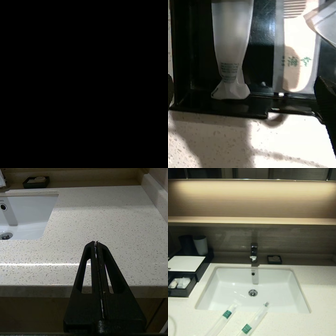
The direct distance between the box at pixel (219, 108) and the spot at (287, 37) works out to 8.5 centimetres.
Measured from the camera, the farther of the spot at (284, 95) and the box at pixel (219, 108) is the spot at (284, 95).
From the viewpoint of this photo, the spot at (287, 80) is 20.5 centimetres away.
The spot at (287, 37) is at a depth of 19.3 centimetres.
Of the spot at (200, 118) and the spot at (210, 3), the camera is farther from the spot at (200, 118).
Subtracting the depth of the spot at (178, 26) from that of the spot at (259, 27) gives 2.8 centimetres.
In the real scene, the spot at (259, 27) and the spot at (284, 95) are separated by 6.8 centimetres, point to point.
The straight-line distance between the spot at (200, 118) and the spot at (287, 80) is 10.7 centimetres.
